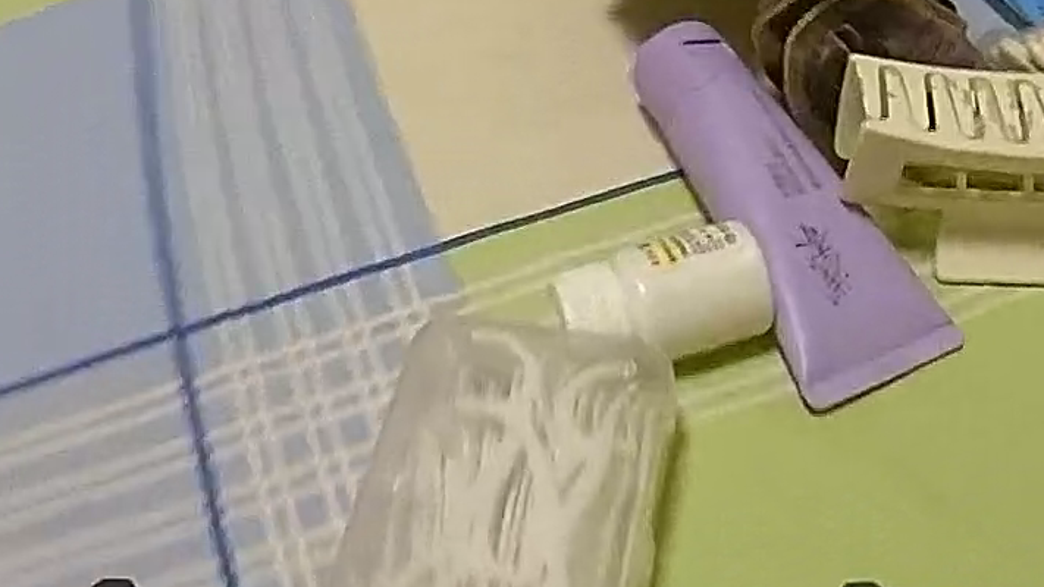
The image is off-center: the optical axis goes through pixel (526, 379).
**Question:** Give me the signed offset of the white bottle from the camera along each of the axes x right, y down, z forward, in centimetres.
**Answer:** (4.2, -0.7, 23.0)

